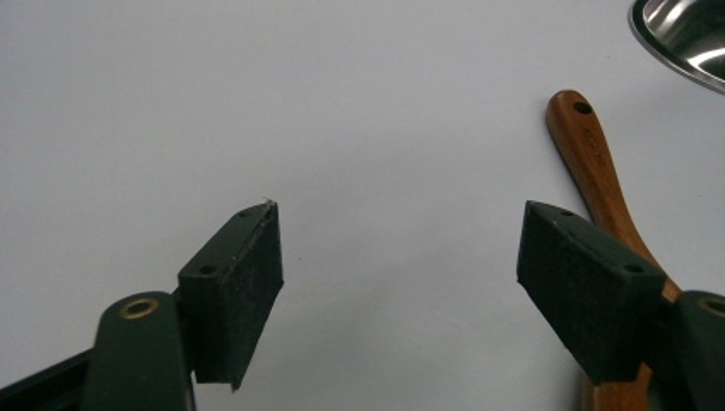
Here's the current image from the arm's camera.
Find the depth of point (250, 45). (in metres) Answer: ~0.235m
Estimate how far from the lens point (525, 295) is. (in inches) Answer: ~5.8in
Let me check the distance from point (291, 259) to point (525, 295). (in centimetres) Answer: ~9.5cm
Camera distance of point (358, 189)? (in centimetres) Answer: ~17.4cm
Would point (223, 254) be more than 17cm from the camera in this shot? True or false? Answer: false
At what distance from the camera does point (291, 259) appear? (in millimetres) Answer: ~152mm
